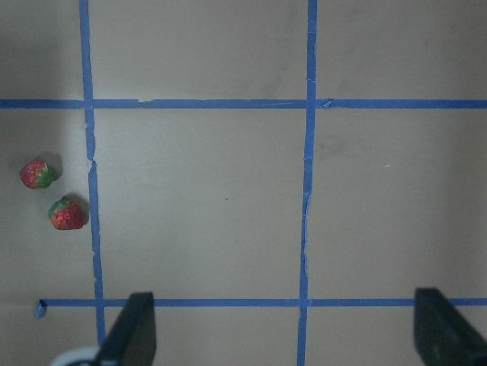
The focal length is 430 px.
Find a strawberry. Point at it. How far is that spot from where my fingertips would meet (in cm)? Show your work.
Where the fingertips would meet: pixel (281, 300), depth ≈ 16.0 cm
Strawberry: pixel (65, 214), depth ≈ 46.1 cm
Ahead = object depth − fingertip depth = 46.1 − 16.0 = 30.1 cm
Right of the fingertips ≈ -21.1 cm
Down from the fingertips ≈ 1.5 cm
Straight-line distance = √(ahead² + right² + down²) = √(30.1² + (-21.1)² + 1.5²) = 36.8 cm
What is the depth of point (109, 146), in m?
0.48
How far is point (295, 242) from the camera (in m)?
0.50
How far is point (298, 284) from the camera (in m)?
0.51
